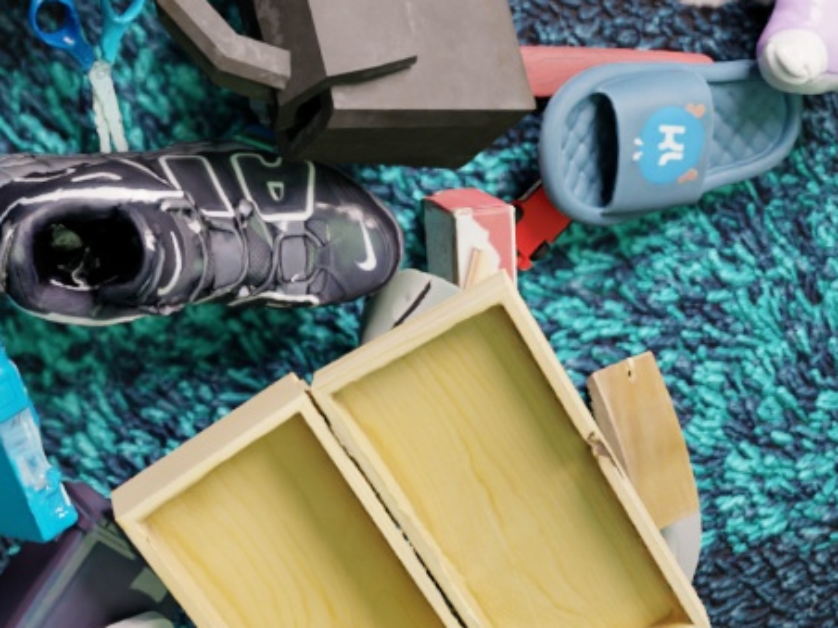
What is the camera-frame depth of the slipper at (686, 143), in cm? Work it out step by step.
Edges: (538, 161), (800, 96)
Real size across the view ≈ 17.1 cm
Apparent size = √((800 - 538)² + (161 - 96)²) = 270 px
Focal length ≈ 1700 px
Depth = focal length · real size / apparent size = 1700 · 17.1 / 270 = 107.7 cm
